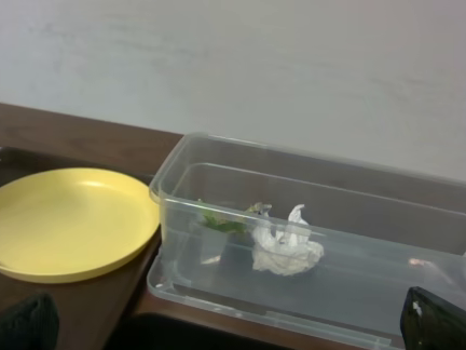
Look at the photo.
**Am I to the right of the yellow plate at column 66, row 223, meaning I should slide left?**
Yes

**Give the along-axis distance from the fingertip plane to the yellow plate. Measure in cm. Just the number.**
25.2

